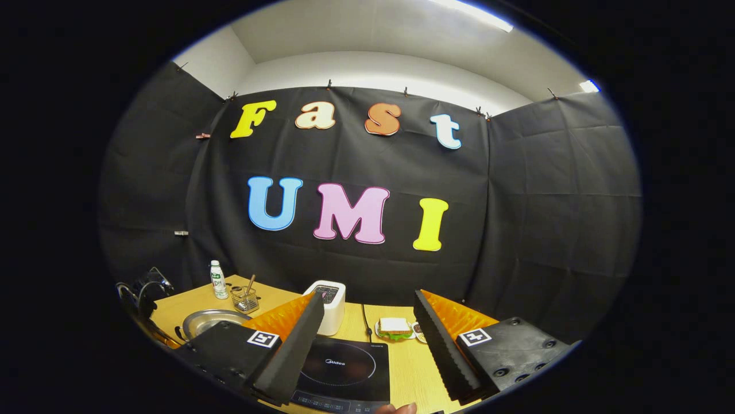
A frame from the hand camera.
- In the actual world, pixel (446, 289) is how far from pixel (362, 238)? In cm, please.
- That's roughly 62.0 centimeters.
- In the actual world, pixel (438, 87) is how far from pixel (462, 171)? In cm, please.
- That's roughly 86.2 centimeters.
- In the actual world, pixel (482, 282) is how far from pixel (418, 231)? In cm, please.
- That's roughly 55.9 centimeters.
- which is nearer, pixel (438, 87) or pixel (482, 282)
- Pixel (482, 282), it seems.
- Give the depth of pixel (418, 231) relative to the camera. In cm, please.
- Somewhere near 95.4 centimeters.
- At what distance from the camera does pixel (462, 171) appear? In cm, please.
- That's 98.7 centimeters.
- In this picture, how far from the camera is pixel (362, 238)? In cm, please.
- Pixel (362, 238) sits about 93.7 centimeters away.
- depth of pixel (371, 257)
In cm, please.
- Depth: 93.5 centimeters.
